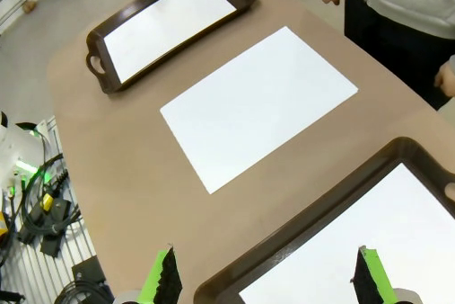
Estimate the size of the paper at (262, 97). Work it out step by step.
Physical span ≈ 29.4 cm
Opposite edges: (185, 151), (321, 57)
Span in the image = √((321 - 185)² + (151 - 57)²) = 165 px
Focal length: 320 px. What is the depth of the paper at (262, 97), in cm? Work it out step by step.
Distance = focal length · physical span / span in the image = 320 · 29.4 / 165 = 57.0 cm
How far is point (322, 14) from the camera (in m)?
1.814
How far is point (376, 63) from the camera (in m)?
0.537
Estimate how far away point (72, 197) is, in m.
0.725
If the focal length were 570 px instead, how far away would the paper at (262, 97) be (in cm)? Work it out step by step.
Distance = focal length · physical span / span in the image = 570 · 29.4 / 165 = 101.6 cm
